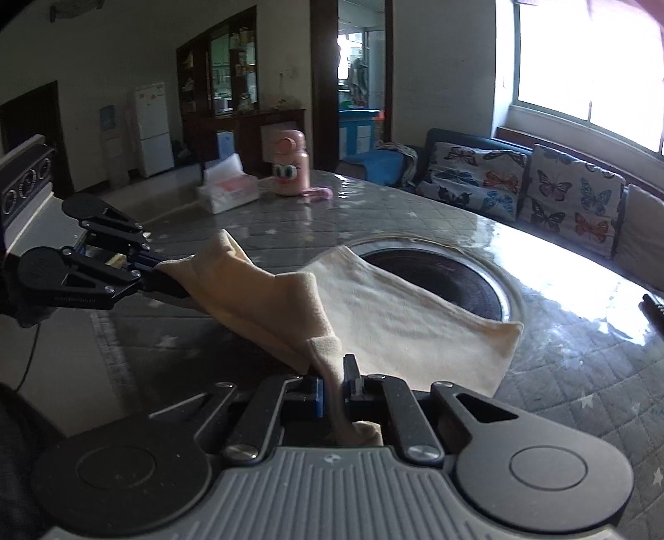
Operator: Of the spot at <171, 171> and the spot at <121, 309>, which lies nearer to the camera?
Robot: the spot at <121, 309>
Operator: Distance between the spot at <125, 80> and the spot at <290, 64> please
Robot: 2.97 m
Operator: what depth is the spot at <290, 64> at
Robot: 2.38 m
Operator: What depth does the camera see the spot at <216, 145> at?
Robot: 3.95 m
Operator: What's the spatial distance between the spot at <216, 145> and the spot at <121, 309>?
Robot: 4.38 m
